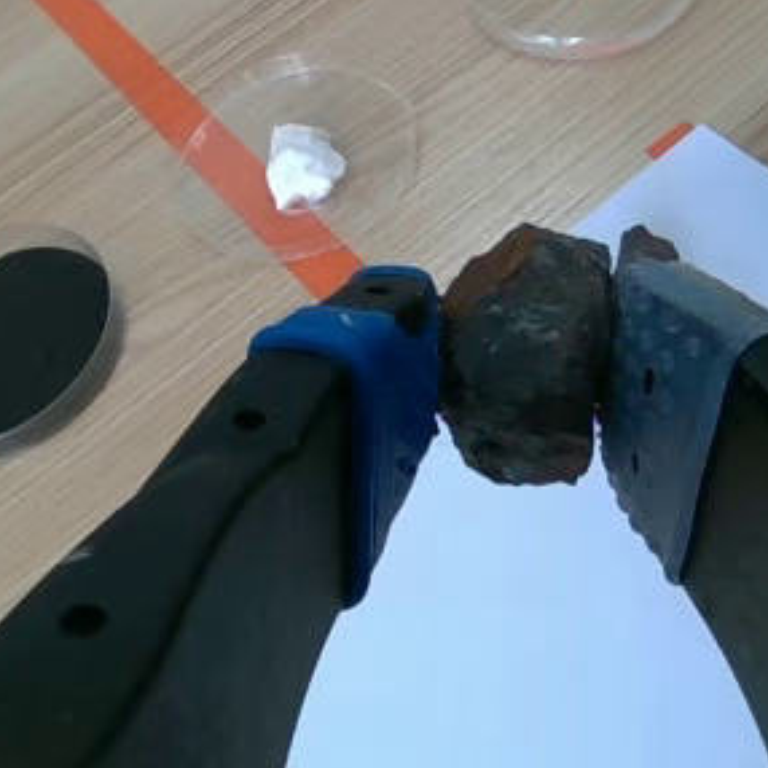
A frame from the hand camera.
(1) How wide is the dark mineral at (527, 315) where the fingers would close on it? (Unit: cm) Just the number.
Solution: 2.2
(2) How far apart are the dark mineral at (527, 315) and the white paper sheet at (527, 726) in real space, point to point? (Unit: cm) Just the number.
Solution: 16.8
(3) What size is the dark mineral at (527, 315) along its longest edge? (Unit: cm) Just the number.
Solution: 3.4
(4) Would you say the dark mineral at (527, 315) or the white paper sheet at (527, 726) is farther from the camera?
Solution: white paper sheet
